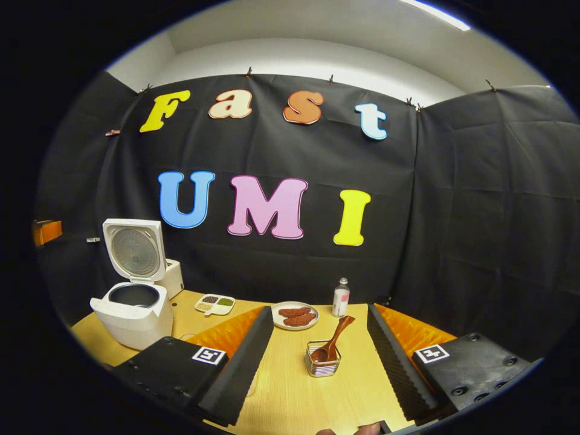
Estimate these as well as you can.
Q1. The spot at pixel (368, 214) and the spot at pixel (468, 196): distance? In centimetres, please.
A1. About 52.9 centimetres

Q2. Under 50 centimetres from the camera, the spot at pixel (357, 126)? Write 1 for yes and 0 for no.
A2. 0

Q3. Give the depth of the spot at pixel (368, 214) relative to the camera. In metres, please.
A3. About 0.908 metres

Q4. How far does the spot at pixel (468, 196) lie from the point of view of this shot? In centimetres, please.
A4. About 59.7 centimetres

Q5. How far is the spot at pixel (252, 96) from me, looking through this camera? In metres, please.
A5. About 0.840 metres

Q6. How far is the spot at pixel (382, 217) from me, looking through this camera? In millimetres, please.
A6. About 914 millimetres

